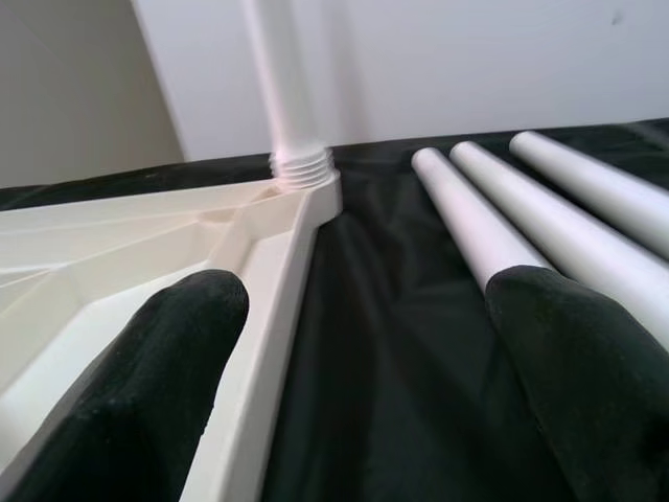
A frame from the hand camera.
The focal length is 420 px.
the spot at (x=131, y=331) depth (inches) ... 2.7
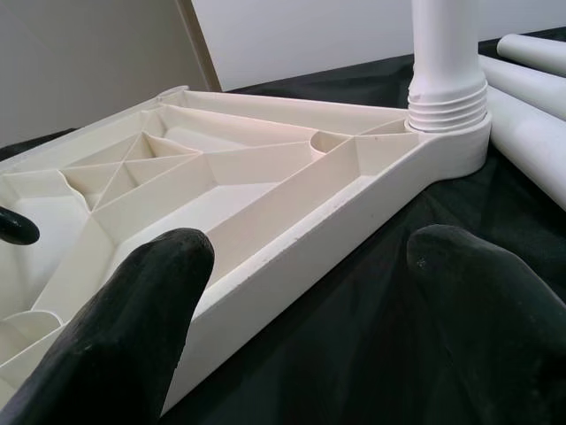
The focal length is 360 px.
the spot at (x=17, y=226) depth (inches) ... 7.8
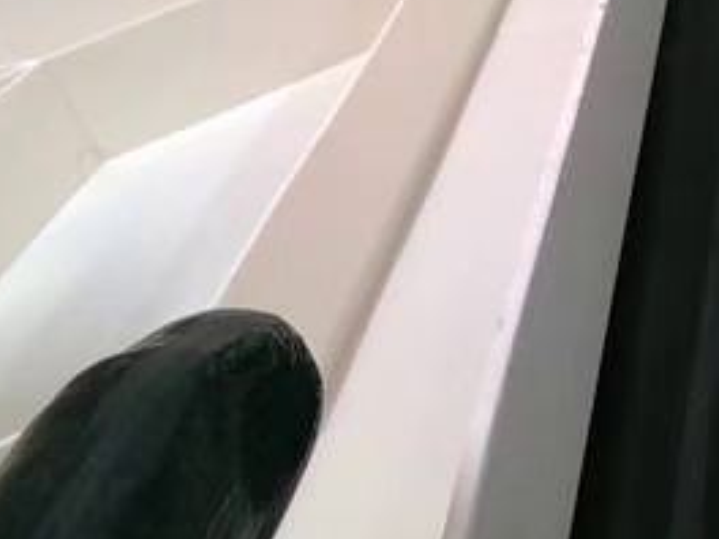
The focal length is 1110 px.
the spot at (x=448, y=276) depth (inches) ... 8.5
